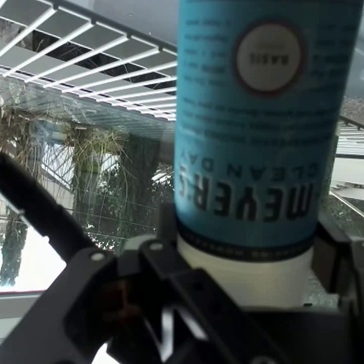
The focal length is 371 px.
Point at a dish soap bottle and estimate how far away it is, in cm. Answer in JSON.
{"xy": [256, 151], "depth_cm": 11.2}
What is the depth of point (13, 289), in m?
0.545
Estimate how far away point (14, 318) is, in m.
0.525
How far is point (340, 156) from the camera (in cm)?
69.3
